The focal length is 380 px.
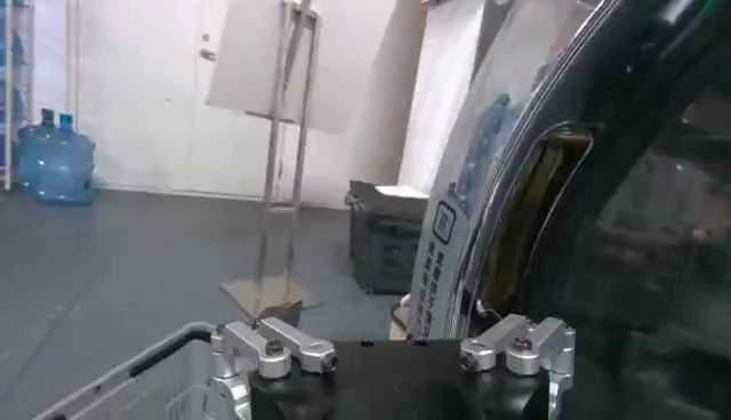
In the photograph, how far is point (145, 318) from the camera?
1133 mm

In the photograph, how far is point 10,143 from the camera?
6.954 feet

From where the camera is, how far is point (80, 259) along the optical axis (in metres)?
1.443

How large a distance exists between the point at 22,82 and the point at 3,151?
441mm

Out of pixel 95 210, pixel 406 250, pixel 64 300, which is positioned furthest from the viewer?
pixel 95 210

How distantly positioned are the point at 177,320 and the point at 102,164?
208.8cm

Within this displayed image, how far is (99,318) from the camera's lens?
1083 millimetres

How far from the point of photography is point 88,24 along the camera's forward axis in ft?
7.919

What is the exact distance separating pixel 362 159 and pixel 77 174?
73.56 inches

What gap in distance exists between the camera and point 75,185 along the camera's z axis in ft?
6.953

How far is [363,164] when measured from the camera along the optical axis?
3.073 metres

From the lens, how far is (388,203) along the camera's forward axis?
146.3 cm

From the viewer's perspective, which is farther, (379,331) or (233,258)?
(233,258)

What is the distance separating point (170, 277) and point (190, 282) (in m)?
0.084

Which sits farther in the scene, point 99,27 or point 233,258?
point 99,27

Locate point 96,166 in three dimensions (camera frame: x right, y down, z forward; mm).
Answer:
(-1924, -361, 2633)

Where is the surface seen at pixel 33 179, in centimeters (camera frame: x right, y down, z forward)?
(-183.6, -20.5, 204.1)

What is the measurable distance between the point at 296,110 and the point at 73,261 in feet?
3.372

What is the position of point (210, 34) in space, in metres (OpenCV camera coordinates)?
(-1.164, -1.333, 2.741)

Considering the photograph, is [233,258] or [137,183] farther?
[137,183]

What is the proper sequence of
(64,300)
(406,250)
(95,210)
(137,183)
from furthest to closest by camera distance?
(137,183) → (95,210) → (406,250) → (64,300)

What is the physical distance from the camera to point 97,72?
2495 millimetres

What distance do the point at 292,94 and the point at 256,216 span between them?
1506 millimetres
